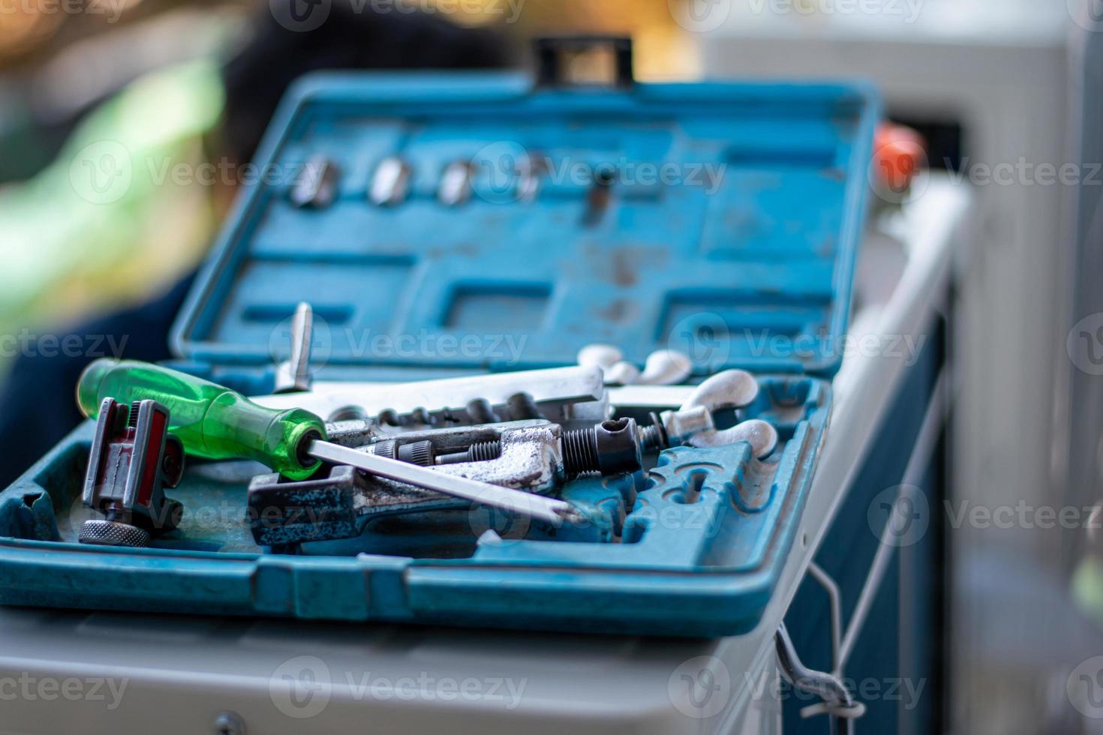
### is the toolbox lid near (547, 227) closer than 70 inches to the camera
Yes.

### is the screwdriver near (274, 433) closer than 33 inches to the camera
Yes.

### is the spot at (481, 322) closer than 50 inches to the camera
Yes.

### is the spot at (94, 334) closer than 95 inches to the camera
Yes.

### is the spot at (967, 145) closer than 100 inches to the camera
Yes.

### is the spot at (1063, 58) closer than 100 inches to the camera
Yes.

